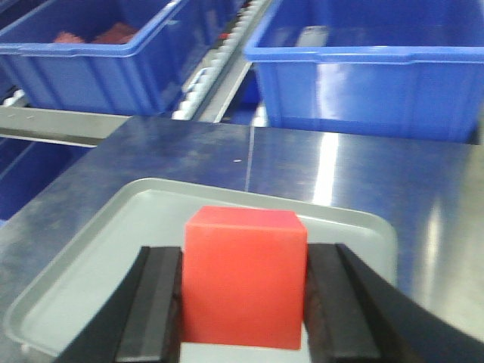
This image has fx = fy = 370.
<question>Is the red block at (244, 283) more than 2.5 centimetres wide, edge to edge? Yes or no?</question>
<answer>yes</answer>
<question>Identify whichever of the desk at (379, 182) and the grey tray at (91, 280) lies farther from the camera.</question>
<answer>the desk</answer>
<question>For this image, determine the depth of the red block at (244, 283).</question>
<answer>approx. 10.6 centimetres</answer>
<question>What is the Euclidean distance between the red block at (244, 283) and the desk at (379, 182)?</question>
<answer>approx. 40.8 centimetres</answer>
